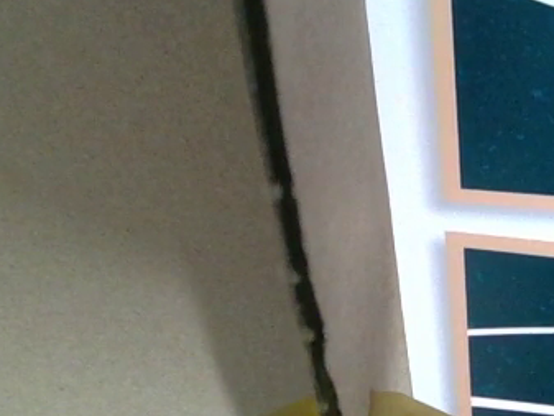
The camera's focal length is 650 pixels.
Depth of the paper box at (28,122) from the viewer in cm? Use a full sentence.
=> The camera sees the paper box at (28,122) at a depth of 10.6 centimeters.
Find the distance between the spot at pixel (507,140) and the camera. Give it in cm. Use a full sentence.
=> The depth of the spot at pixel (507,140) is 33.1 centimeters.
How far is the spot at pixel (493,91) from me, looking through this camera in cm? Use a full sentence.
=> Seen from the camera, the spot at pixel (493,91) lies at a depth of 31.8 centimeters.
